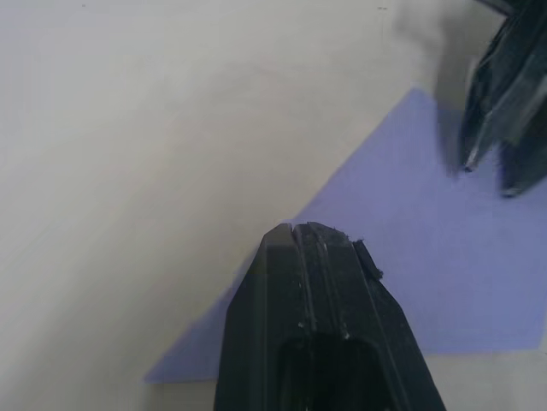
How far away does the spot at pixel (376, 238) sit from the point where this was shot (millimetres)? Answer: around 102 millimetres
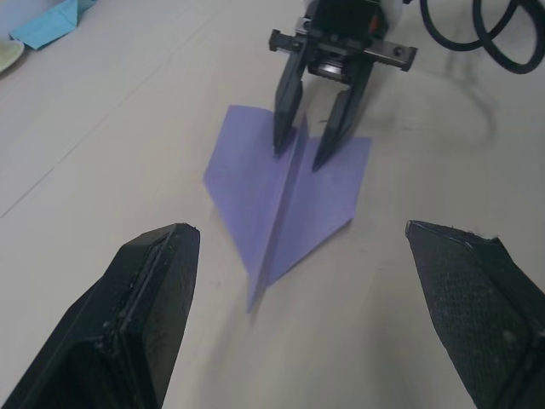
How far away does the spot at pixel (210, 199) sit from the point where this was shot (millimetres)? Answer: around 241 millimetres
